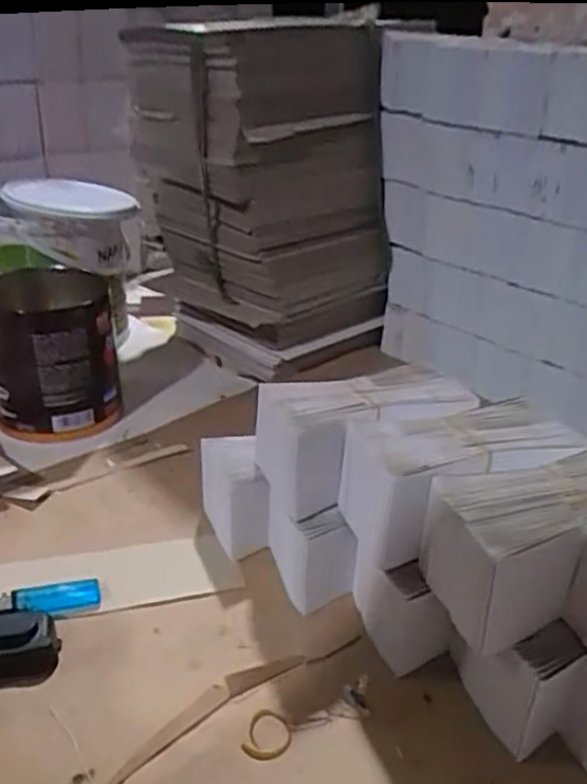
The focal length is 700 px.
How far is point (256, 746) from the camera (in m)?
0.466
